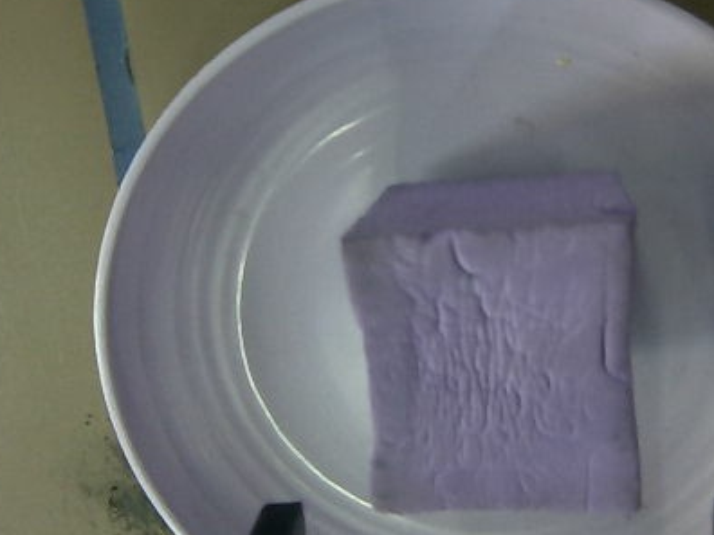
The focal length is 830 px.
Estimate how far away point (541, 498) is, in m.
0.183
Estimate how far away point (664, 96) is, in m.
0.208
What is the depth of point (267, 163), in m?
0.220
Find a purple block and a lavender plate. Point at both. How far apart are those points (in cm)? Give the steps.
Purple block: pixel (498, 339), depth: about 17.4 cm
Lavender plate: pixel (219, 251), depth: about 22.8 cm
Gap in the image plane: about 7.5 cm
Depth gap = 22.8 - 17.4 = 5.4 cm
Distance = sqrt(gap in the image plane^2 + depth gap^2) = sqrt(7.5^2 + 5.4^2) = 9.2 cm
